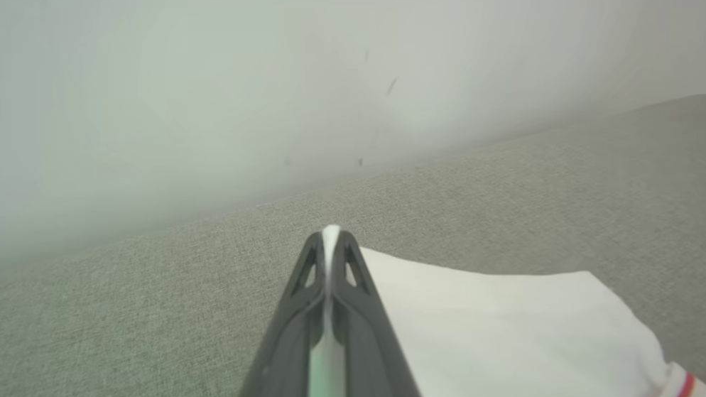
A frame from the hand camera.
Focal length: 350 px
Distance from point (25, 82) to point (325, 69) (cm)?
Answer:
25.0 cm
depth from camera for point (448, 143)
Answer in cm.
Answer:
49.6 cm
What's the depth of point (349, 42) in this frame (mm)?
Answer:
346 mm
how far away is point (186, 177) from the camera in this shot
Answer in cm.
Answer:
35.3 cm
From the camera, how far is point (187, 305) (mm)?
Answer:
158 mm
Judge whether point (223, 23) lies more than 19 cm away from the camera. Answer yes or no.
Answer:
Yes
